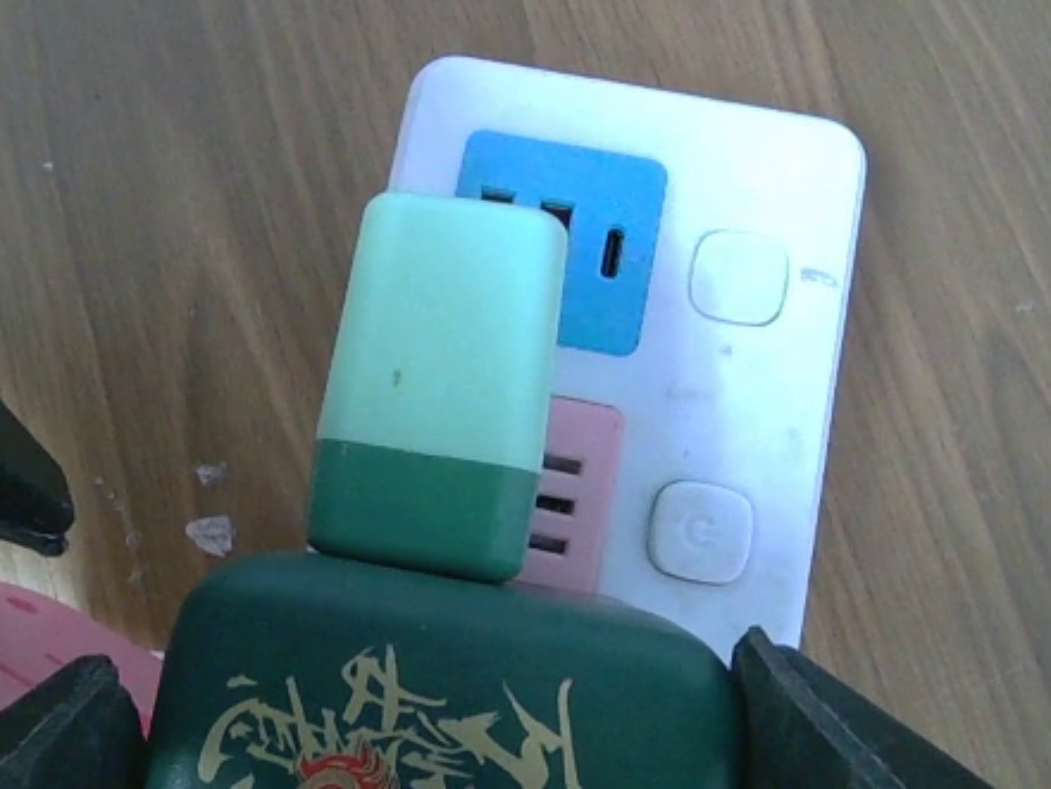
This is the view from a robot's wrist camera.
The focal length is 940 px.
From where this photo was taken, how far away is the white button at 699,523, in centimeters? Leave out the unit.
14.5
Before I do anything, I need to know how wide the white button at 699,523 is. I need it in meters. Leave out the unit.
0.015
